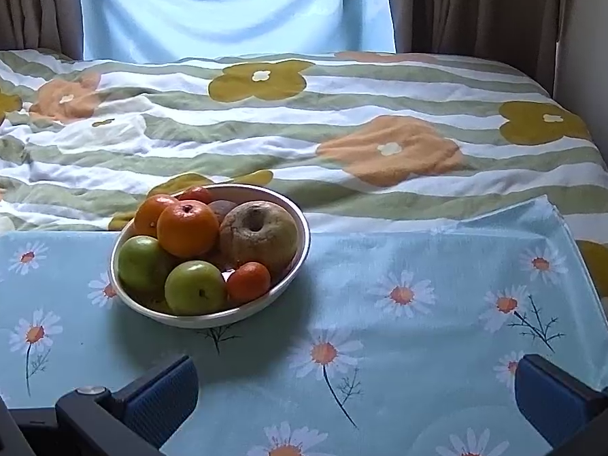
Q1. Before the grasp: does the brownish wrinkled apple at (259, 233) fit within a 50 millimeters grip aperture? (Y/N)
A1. N

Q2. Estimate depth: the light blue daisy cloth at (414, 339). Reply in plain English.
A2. The light blue daisy cloth at (414, 339) appears at a camera distance of 434 millimeters.

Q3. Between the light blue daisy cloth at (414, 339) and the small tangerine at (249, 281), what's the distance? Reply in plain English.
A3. Measured in 3D, the distance from the light blue daisy cloth at (414, 339) to the small tangerine at (249, 281) is 150 millimeters.

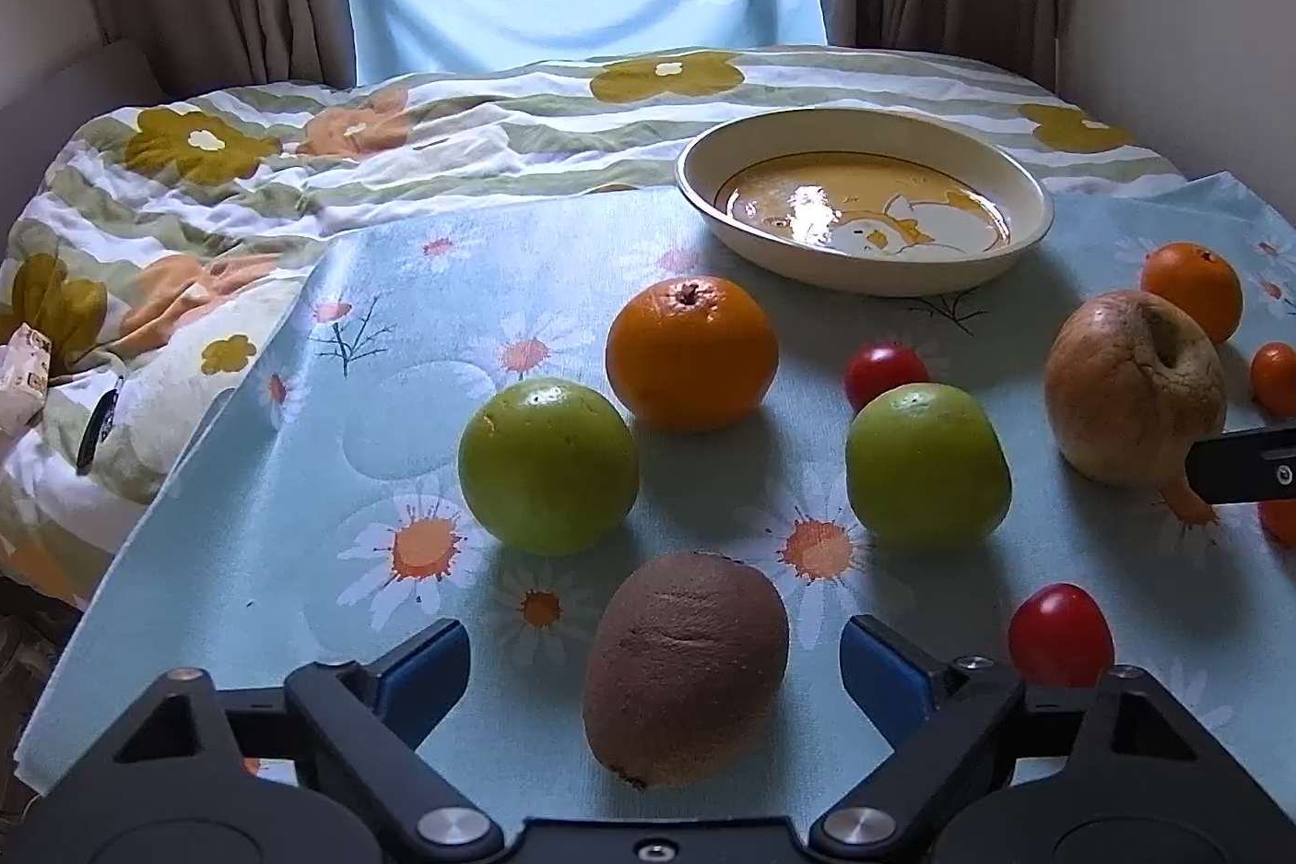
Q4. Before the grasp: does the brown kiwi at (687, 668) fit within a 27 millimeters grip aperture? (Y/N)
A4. N

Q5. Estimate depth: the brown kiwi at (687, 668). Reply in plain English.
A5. The brown kiwi at (687, 668) appears at a camera distance of 157 millimeters.

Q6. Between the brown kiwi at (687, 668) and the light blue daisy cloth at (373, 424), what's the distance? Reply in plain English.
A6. Measured in 3D, the distance from the brown kiwi at (687, 668) to the light blue daisy cloth at (373, 424) is 189 millimeters.

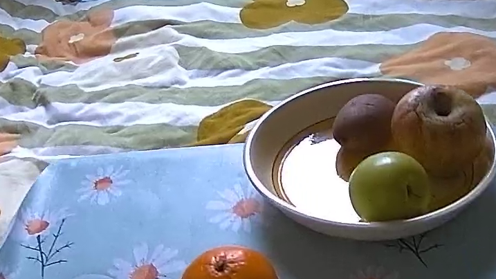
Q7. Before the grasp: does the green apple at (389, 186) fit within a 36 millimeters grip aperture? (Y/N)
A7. N

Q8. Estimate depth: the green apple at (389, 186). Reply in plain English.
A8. The green apple at (389, 186) appears at a camera distance of 336 millimeters.

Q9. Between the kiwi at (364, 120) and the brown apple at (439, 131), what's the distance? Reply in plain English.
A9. Measured in 3D, the distance from the kiwi at (364, 120) to the brown apple at (439, 131) is 76 millimeters.

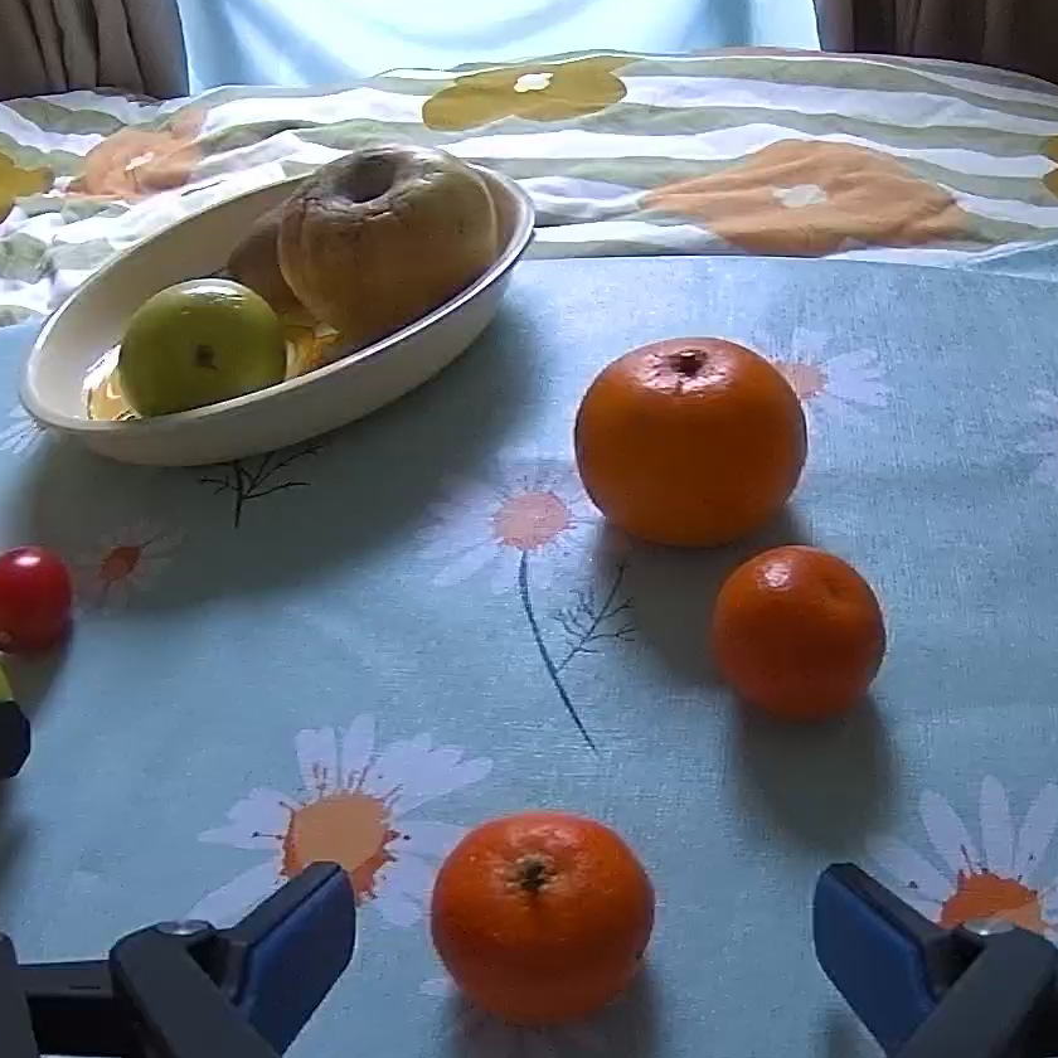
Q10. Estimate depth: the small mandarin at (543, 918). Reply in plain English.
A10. The small mandarin at (543, 918) appears at a camera distance of 148 millimeters.

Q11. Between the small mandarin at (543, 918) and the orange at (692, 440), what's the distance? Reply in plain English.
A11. Measured in 3D, the distance from the small mandarin at (543, 918) to the orange at (692, 440) is 117 millimeters.

